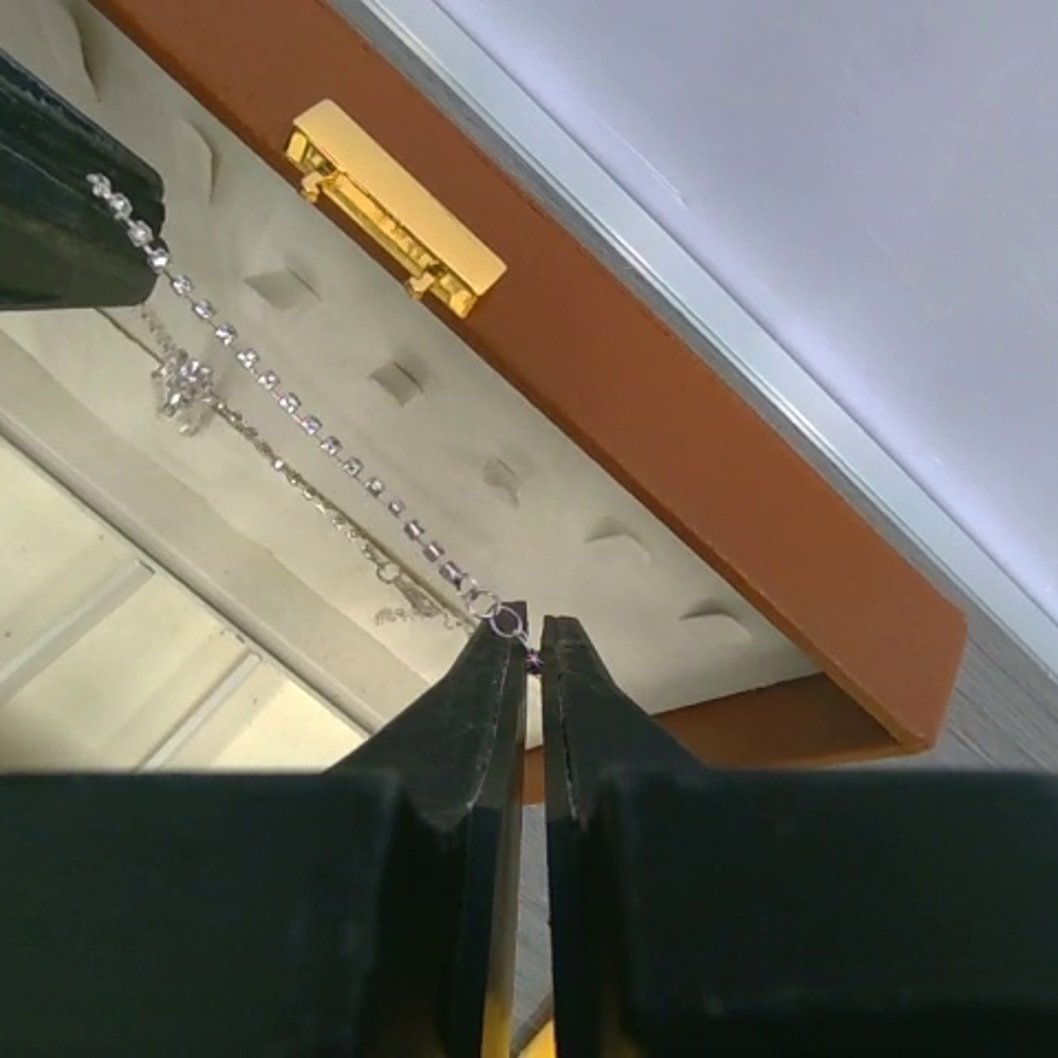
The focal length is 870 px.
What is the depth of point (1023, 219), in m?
0.301
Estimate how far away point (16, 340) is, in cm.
24.4
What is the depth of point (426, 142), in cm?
12.4
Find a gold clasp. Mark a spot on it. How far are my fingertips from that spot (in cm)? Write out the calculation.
Where the fingertips would meet: pixel (531, 632), depth ≈ 14.9 cm
Gold clasp: pixel (340, 159), depth ≈ 11.2 cm
Ahead = object depth - fingertip depth = 11.2 - 14.9 = -3.7 cm
Right of the fingertips ≈ -2.4 cm
Down from the fingertips ≈ -6.6 cm
Straight-line distance = √(ahead² + right² + down²) = √((-3.7)² + (-2.4)² + (-6.6)²) = 7.9 cm
